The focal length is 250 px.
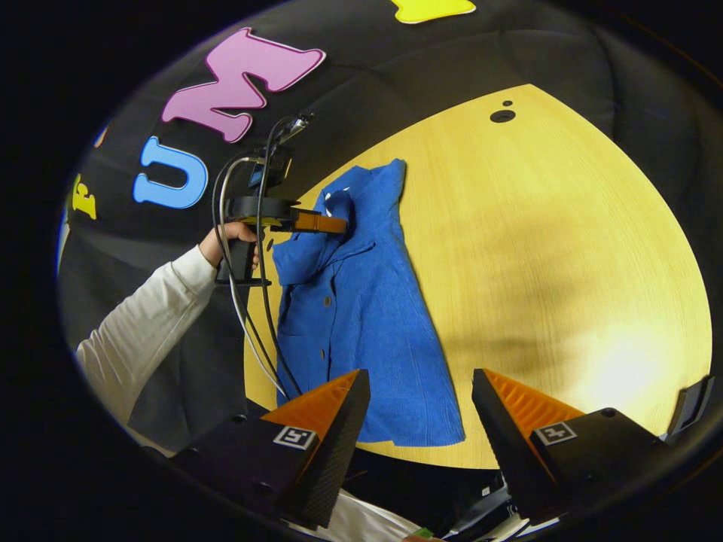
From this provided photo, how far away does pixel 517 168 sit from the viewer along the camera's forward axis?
280 mm

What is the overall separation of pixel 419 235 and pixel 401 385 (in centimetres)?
25.9

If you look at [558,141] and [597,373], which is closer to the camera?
[597,373]

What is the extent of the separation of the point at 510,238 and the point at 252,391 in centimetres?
89.3

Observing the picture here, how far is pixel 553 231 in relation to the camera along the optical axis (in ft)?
0.716

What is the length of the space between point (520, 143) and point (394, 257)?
1.041 feet

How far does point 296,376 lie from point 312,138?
0.664 meters

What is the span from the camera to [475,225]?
304 mm

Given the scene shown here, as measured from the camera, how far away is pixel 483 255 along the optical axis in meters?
0.281

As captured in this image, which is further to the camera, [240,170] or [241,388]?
[241,388]

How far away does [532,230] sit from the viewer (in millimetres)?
239

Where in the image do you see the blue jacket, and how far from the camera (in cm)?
(366,317), 37.9 cm

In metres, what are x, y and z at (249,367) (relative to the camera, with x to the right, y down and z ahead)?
(-0.421, 0.383, 0.742)

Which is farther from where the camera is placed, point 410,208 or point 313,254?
point 313,254

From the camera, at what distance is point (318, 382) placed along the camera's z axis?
16.34 inches

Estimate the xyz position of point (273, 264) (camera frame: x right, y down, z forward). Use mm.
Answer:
(-306, -26, 792)

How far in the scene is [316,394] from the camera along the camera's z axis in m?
0.112

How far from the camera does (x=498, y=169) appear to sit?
30.4 cm

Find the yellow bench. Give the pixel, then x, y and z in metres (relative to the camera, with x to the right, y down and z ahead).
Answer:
[562, 264], at (0.221, -0.010, 0.200)
